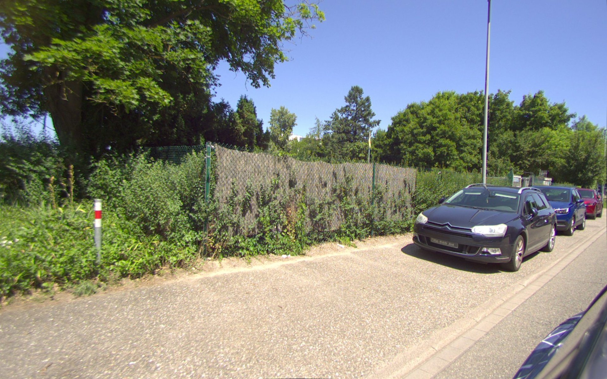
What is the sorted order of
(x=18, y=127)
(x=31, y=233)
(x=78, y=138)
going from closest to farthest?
(x=31, y=233), (x=18, y=127), (x=78, y=138)

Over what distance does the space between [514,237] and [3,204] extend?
8.95 m

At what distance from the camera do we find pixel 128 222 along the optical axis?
14.7 feet

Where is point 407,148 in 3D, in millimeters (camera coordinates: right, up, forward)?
(13870, 4563, 40317)

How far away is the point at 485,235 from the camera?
17.3 feet

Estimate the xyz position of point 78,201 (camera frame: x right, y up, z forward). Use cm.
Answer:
(-395, -27, 560)

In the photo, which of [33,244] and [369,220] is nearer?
[33,244]

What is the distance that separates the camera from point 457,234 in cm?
545

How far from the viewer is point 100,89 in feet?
16.1

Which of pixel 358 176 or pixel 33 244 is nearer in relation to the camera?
pixel 33 244

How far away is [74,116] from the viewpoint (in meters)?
8.80

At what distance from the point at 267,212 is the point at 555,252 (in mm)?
6766

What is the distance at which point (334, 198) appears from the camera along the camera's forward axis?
22.1 feet

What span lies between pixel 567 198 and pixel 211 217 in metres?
11.8

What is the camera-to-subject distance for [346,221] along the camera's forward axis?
6983mm

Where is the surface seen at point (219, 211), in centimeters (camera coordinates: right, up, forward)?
(-128, -39, 503)

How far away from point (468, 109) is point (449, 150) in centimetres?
834

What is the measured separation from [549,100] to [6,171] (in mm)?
55075

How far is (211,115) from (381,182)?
16.0ft

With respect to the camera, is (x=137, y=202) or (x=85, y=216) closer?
(x=137, y=202)

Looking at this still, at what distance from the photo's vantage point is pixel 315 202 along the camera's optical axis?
635cm

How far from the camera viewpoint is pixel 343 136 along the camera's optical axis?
5856cm

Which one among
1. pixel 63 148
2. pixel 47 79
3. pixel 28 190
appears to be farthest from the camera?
pixel 63 148
